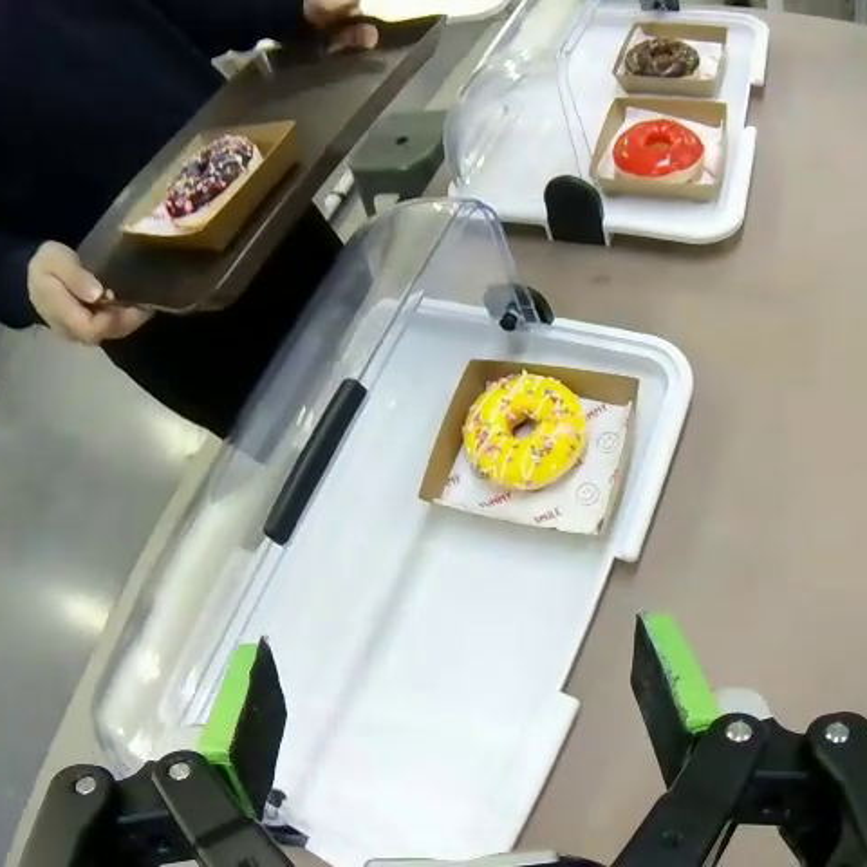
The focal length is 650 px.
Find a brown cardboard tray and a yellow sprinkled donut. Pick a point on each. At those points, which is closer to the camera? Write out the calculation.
Brown cardboard tray: pixel (683, 31), depth: about 69.3 cm
Yellow sprinkled donut: pixel (526, 461), depth: about 47.2 cm
Compare the depths: 47.2 < 69.3
Answer: yellow sprinkled donut
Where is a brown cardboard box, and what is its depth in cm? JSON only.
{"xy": [273, 139], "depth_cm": 47.2}
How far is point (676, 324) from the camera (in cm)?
52.5
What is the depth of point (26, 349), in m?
2.657
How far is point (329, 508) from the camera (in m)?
0.545
